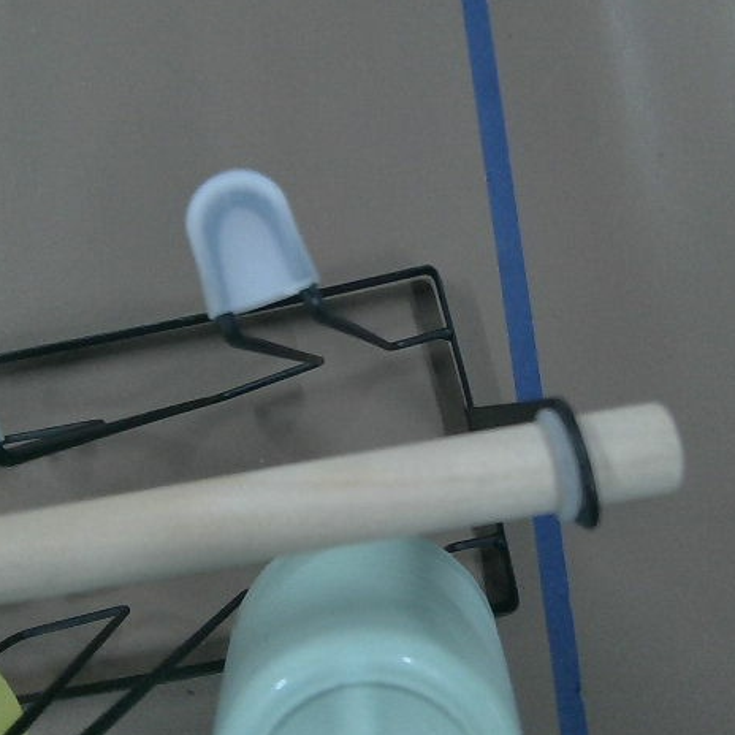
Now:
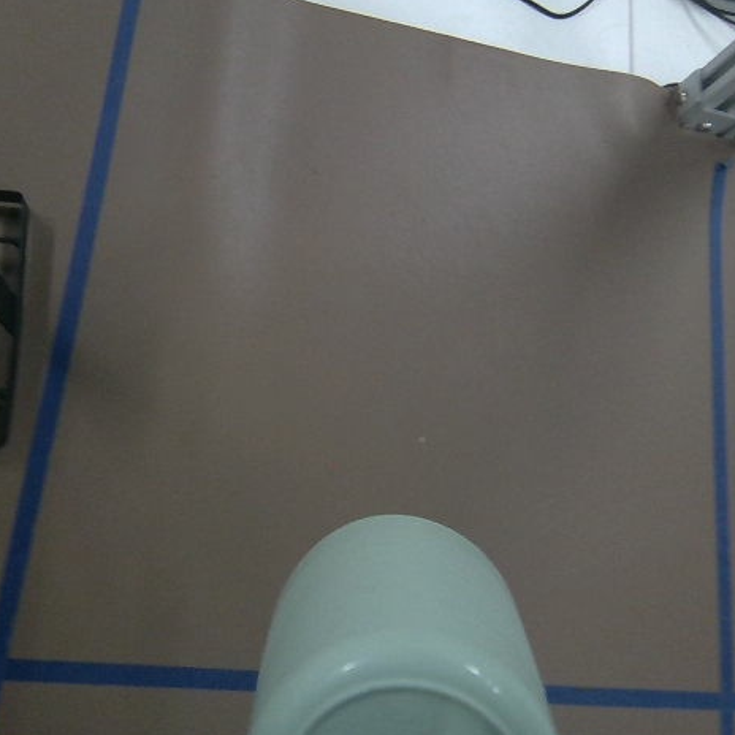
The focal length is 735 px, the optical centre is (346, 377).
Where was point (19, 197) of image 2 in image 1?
[428, 269]
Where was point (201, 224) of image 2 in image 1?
[665, 223]
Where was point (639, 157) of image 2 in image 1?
out of view
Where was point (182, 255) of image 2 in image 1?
[653, 277]
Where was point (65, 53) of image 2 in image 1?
[411, 42]
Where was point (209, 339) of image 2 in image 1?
[726, 387]
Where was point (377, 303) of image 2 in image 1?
out of view
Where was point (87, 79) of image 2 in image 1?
[450, 69]
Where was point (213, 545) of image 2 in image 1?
out of view
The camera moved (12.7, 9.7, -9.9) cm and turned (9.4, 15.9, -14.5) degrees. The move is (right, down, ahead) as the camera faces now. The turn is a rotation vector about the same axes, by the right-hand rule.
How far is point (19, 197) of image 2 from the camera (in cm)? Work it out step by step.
In image 1: (428, 269)
Lens distortion: small
Without the rotation = (428, 269) rotated by (-9.4, -15.9, 14.5) degrees = (234, 388)
Parallax in x = 234 - 19 = 215 px
Pixels from centre = 234 - 346 = -112 px
Depth = (focal length · move right - pixels from centre · move ahead) / parallax = (735 · 12.7 - (-112) · (-9.9)) / 215 = (9334.5 - 1108.8) / 215 = 8225.7 / 215 = 38.3 cm
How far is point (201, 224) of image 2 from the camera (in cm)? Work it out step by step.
In image 1: (665, 223)
Lens distortion: small
Without the rotation = (665, 223) rotated by (-9.4, -15.9, 14.5) degrees = (453, 405)
Parallax in x = 453 - 201 = 252 px
Pixels from centre = 453 - 346 = 107 px
Depth = (focal length · move right - pixels from centre · move ahead) / parallax = (735 · 12.7 - 107 · (-9.9)) / 252 = (9334.5 - (-1059.3)) / 252 = 10393.8 / 252 = 41.2 cm
